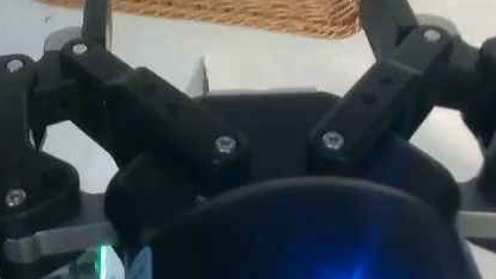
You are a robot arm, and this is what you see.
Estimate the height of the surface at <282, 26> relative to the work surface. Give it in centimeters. 5.6
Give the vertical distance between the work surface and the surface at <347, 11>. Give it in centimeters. 4.3
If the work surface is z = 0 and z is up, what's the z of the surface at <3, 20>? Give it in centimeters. 0.0
